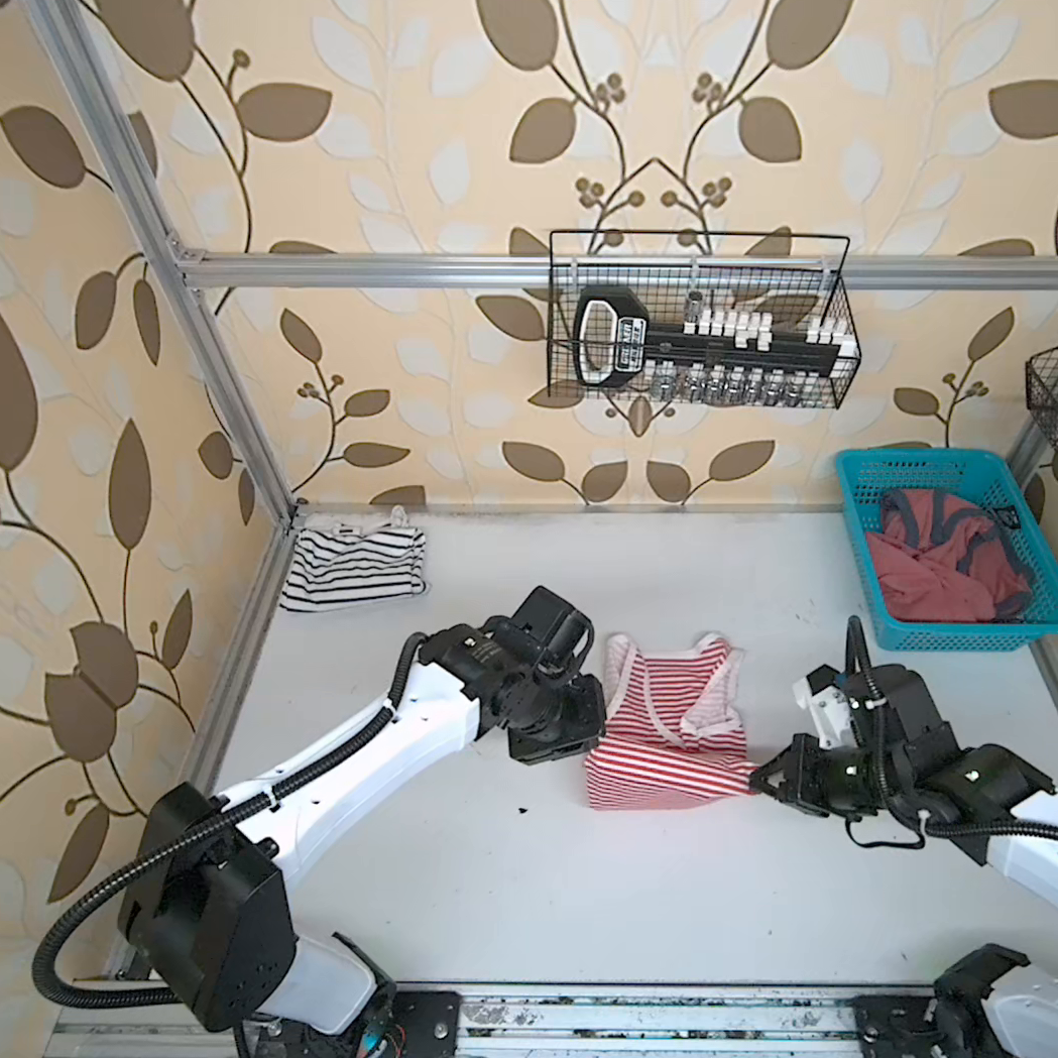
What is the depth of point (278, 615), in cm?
109.7
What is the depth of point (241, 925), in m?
0.41
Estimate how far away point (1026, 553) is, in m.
1.07
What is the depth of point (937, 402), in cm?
110.9
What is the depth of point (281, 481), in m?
1.22
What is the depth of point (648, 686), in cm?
101.2
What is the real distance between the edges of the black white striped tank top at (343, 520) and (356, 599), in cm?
16.3
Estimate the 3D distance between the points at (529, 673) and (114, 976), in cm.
65.8
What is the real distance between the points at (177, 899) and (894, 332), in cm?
102.3
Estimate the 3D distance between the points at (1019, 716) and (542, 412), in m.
0.79
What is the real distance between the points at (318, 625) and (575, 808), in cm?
47.3
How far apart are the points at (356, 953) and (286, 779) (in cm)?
30.4
